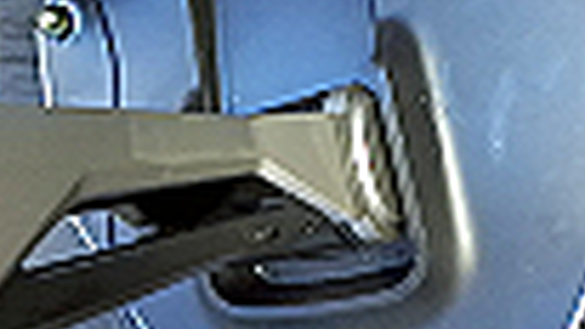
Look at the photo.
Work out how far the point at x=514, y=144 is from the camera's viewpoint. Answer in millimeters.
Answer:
368 mm
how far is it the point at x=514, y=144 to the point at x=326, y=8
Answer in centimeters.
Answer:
22.4 cm
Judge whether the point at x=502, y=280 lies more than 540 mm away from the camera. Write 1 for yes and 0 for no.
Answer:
0
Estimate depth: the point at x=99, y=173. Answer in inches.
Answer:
7.3 in
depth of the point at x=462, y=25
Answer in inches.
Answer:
15.5 in
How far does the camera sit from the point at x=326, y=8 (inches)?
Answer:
19.1 in
